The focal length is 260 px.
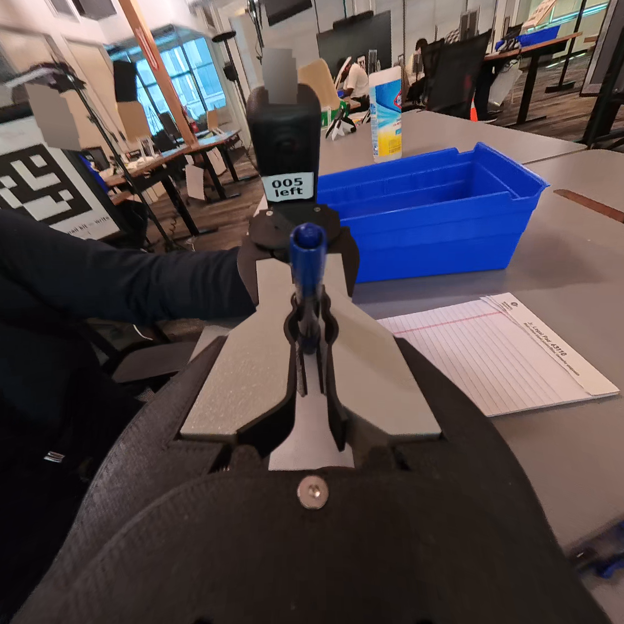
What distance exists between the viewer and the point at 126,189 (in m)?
1.769

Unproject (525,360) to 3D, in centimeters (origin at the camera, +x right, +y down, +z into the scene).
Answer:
(18.9, 4.3, 23.3)

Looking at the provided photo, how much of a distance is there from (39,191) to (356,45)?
245.77 inches

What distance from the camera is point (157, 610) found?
3.7cm

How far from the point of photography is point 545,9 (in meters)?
3.051

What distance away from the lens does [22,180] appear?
0.589 meters

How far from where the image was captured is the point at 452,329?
277 mm

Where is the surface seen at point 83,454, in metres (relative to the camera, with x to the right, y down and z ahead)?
(-0.267, 0.167, 0.306)

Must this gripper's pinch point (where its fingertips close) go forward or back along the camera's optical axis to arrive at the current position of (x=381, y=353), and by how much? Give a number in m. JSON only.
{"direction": "back", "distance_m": 0.065}

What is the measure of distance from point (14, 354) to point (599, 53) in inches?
55.46

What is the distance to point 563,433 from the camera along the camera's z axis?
0.614 ft

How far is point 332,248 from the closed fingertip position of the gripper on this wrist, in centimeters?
6.2

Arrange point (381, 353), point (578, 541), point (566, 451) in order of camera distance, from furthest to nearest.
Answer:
point (566, 451) > point (578, 541) > point (381, 353)

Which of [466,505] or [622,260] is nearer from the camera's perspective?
[466,505]

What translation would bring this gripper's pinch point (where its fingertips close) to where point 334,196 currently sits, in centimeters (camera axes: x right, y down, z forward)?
(4.1, -19.7, 32.8)

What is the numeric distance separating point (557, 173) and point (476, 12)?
3.744 meters

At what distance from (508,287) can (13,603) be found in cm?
58.5

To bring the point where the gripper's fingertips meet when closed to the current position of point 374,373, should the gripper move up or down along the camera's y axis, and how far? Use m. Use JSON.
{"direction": "down", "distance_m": 0.033}

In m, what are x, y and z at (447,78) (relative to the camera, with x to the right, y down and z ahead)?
(0.939, -1.626, 1.821)

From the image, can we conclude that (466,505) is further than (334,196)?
No

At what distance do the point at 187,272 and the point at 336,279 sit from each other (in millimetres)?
265

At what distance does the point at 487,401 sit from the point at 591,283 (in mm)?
200

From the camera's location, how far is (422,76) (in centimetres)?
443.5

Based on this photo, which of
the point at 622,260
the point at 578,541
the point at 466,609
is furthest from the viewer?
the point at 622,260

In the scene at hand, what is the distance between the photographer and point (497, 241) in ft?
0.991

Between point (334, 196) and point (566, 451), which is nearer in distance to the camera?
point (566, 451)

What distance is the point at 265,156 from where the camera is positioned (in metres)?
0.178
